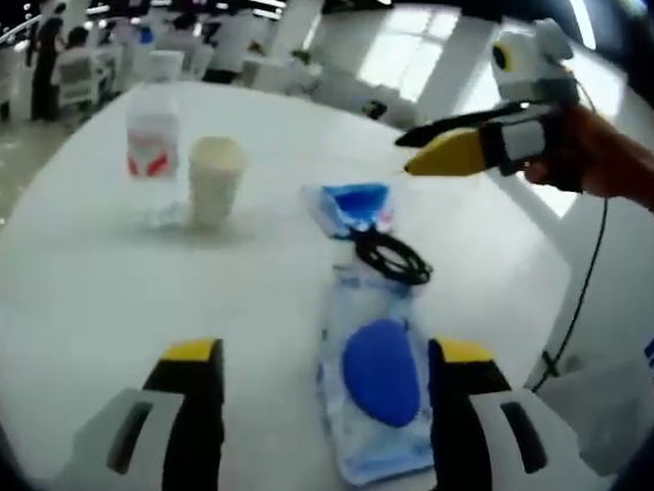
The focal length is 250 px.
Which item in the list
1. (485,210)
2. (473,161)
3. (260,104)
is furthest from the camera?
(485,210)

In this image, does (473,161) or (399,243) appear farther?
(399,243)

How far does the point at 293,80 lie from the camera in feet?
8.350

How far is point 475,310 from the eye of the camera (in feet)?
1.073

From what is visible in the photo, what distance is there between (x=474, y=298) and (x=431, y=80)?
10.779ft

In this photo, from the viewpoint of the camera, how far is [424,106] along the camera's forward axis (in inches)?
105.09

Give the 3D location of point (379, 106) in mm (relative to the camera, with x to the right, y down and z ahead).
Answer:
(558, -1443, 2252)

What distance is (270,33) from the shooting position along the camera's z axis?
3.215m

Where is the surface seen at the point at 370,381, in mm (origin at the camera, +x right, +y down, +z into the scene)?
(37, 114, 184)

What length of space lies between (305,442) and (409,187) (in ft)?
1.901

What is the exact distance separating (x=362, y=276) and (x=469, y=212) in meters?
0.593

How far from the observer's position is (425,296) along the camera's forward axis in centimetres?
30.6

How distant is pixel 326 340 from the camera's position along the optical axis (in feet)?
0.649

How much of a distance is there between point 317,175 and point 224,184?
0.813ft

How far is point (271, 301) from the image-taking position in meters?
0.218

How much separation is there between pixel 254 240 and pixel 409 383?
0.709 feet

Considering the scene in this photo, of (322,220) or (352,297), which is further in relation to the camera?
(322,220)

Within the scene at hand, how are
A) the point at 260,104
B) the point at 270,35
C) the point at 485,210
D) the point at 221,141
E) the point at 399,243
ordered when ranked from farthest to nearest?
1. the point at 270,35
2. the point at 485,210
3. the point at 260,104
4. the point at 399,243
5. the point at 221,141

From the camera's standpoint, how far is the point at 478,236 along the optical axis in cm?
56.1

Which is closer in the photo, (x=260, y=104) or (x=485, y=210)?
(x=260, y=104)

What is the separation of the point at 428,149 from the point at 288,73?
311.9 centimetres

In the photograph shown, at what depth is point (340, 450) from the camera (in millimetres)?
133

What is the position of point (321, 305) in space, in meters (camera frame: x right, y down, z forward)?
(-0.005, 0.058, 0.236)
